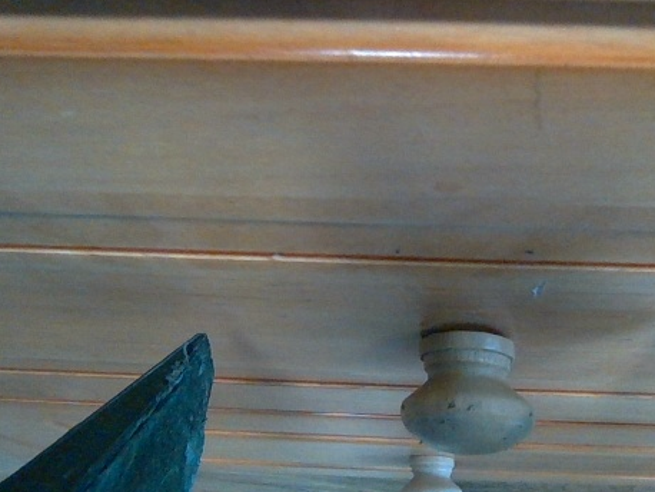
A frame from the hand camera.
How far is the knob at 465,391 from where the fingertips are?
0.9 cm
